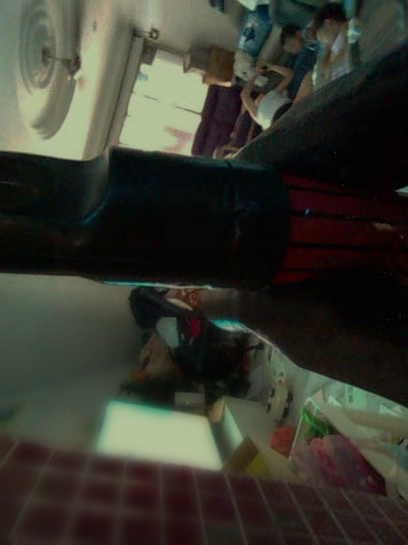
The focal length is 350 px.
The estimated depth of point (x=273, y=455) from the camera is 39.5 in.
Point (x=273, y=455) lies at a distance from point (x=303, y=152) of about 43.7 in.
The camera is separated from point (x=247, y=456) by 40.0 in.
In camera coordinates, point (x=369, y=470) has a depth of 30.8 in.
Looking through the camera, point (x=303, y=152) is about 2.3 in away.
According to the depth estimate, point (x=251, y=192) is 2.2 in from the camera.
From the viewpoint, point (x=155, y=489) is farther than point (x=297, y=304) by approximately 15.7 in.
